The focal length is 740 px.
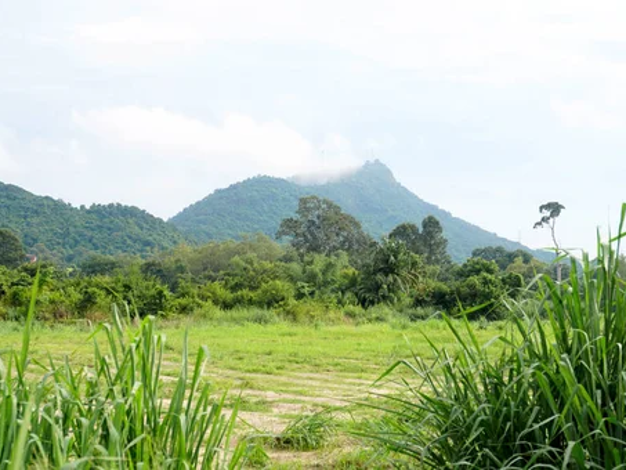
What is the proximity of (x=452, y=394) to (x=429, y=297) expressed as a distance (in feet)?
84.9

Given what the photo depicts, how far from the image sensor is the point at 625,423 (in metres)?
2.32

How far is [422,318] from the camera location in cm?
2378

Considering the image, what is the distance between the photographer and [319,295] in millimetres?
30149

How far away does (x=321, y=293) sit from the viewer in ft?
102

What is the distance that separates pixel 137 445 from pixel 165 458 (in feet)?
0.29

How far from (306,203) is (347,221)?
376 cm

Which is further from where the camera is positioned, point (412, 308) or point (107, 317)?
point (412, 308)

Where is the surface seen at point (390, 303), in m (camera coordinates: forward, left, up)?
(28.58, -2.99, -2.64)

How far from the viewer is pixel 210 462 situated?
2220 mm

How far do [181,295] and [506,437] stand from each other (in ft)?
81.3

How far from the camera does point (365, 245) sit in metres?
59.1

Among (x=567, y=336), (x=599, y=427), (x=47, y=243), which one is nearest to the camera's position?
(x=599, y=427)

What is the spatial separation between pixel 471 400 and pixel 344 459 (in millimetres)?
1359

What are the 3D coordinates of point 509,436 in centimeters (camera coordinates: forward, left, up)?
(242, -64, -66)

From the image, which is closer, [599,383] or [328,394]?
[599,383]

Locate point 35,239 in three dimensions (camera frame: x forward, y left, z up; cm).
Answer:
(6359, 2406, -42)

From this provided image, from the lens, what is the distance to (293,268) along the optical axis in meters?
38.4

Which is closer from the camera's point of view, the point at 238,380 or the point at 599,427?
the point at 599,427

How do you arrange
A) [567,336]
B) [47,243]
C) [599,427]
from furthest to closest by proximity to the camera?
1. [47,243]
2. [567,336]
3. [599,427]

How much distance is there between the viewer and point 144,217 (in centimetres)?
7866

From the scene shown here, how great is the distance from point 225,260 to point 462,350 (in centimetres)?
5185

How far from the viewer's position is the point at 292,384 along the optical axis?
8.13 meters
